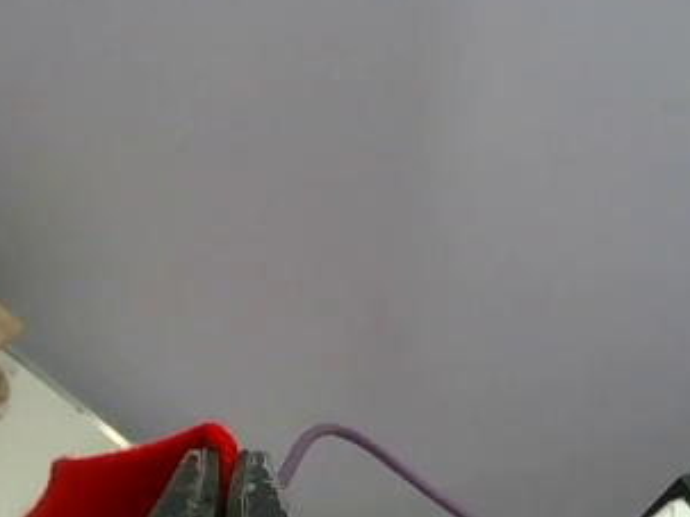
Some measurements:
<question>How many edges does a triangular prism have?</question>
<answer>A triangular prism has nine edges.</answer>
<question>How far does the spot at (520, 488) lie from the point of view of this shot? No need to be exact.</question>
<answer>Around 91 cm</answer>
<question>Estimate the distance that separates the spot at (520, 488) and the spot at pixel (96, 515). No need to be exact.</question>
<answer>Around 81 cm</answer>
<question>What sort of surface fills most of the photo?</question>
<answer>Most of the photo is filled by a plain, smooth grey surface.</answer>
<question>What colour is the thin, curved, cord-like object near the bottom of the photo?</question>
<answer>It is a dull purple.</answer>
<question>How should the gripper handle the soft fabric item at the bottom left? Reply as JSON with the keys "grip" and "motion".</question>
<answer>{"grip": "pinch a fold of the fabric firmly between the jaws", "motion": "lift slowly so it does not slip or snag"}</answer>
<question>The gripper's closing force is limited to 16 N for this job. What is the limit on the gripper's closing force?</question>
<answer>The closing force is limited to 16 N.</answer>
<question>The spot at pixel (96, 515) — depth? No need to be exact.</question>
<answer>Around 16 cm</answer>
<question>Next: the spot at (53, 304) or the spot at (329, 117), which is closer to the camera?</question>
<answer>The spot at (329, 117)</answer>
